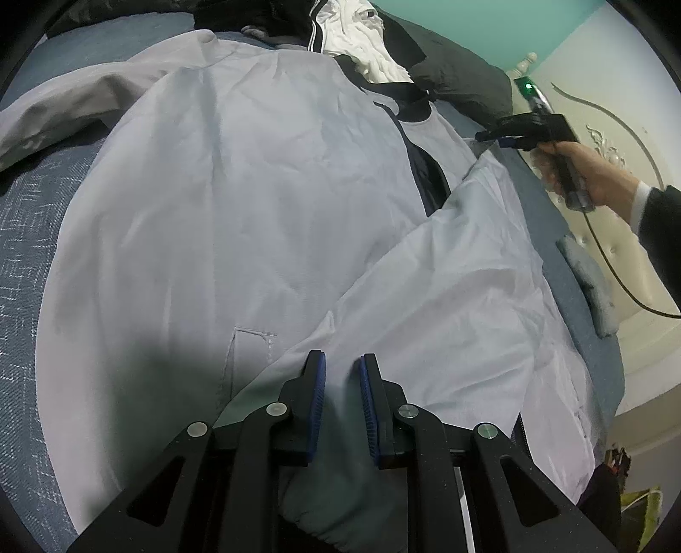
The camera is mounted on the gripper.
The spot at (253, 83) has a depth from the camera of 159mm.
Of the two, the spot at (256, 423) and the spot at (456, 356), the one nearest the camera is the spot at (256, 423).
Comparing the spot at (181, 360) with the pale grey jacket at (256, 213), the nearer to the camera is the spot at (181, 360).
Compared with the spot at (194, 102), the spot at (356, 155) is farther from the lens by 71mm.
